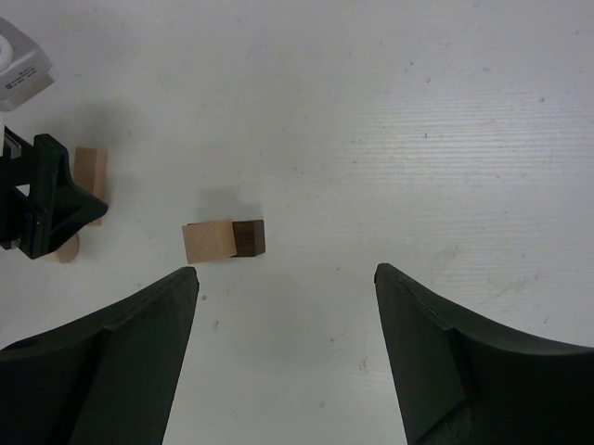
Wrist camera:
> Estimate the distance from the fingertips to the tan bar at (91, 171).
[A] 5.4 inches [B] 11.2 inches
B
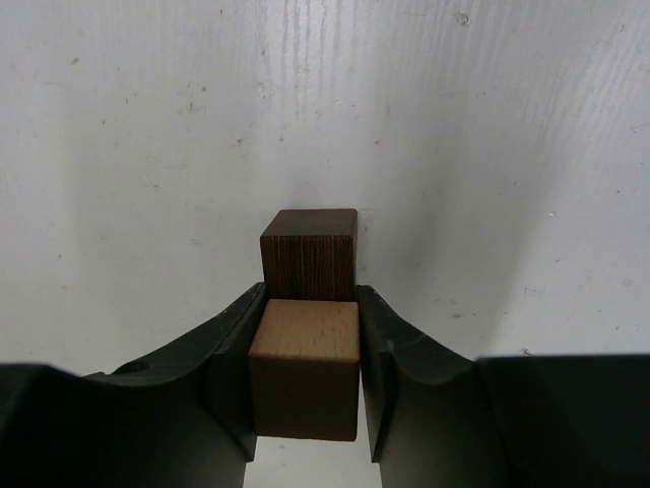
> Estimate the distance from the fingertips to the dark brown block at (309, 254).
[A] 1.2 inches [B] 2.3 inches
A
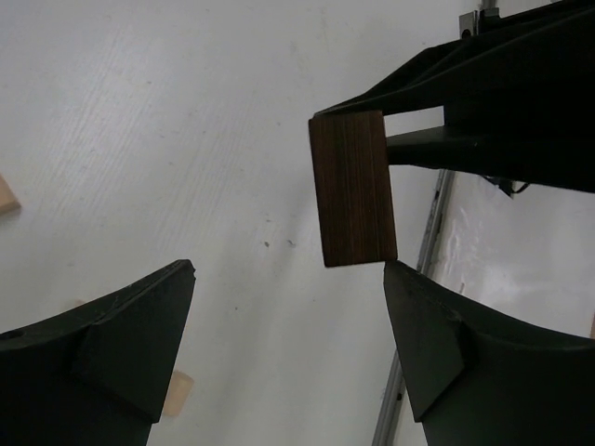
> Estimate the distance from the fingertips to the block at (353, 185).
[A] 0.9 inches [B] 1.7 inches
B
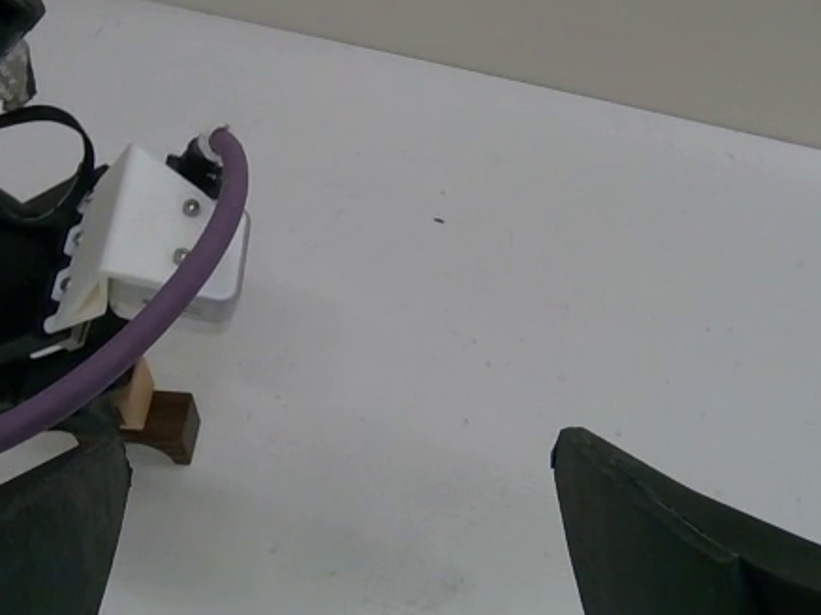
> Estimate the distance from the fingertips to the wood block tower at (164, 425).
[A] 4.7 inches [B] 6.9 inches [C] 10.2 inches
C
